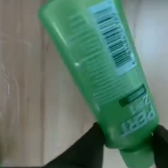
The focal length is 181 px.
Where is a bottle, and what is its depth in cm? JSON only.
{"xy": [102, 78], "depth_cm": 8.5}
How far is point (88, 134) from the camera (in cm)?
8.8
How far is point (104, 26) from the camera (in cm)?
8.0
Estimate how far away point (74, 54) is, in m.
0.08
